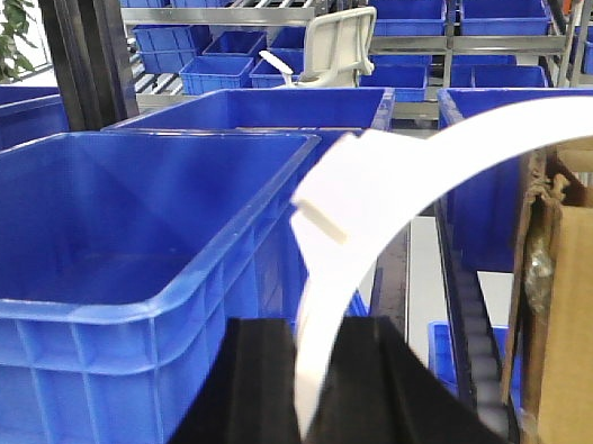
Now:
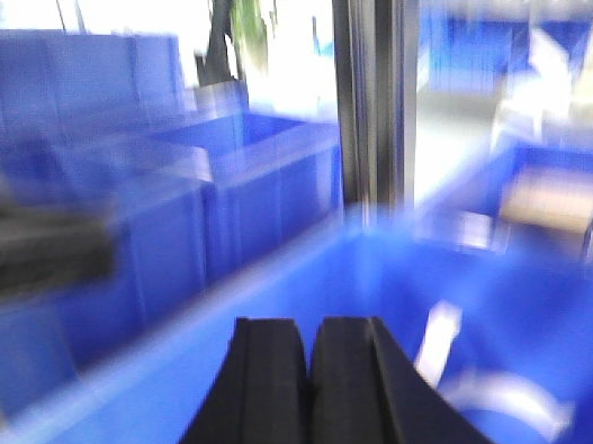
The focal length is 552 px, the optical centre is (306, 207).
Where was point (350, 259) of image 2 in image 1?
[61, 159]
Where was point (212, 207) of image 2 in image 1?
out of view
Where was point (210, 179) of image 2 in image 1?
out of view
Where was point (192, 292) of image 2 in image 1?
out of view
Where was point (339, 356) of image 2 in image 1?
on the gripper
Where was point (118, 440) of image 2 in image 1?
out of view
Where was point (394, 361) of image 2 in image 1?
on the gripper
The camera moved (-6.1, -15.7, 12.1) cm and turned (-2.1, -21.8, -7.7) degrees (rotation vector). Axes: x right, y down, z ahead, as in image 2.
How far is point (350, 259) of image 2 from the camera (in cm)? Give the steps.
In image 1: (61, 159)
Lens distortion: small
With the camera's turn undone = (61, 159) rotated by (2.1, 21.8, 7.7) degrees = (293, 127)
Parallax in y = 127 − 259 = -132 px
Pixels from centre = 127 − 207 = -80 px
Depth = (focal length × move down − pixels from centre × move ahead) ÷ parallax = (552 × (-15.7) − (-80) × 12.1) ÷ (-132) = (-8666.4 − (-968)) ÷ (-132) = -7698.4 ÷ (-132) = 58.3 cm
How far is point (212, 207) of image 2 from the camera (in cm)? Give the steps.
In image 1: out of view, so can't triangulate
Depth ≈ 72.5 cm
